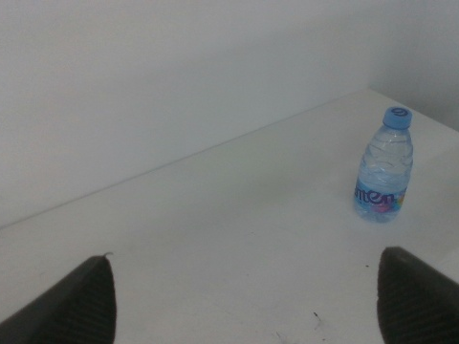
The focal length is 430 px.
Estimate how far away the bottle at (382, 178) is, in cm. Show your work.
Actual size ≈ 15.9 cm
Edge pixels: (372, 220), (401, 107)
Apparent size = √((401 − 372)² + (220 − 107)²) = 117 px
Depth = focal length × actual size / apparent size = 430 × 15.9 / 117 = 58.4 cm
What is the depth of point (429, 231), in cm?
58.6
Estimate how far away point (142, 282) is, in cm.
53.6
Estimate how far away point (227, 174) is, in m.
0.699
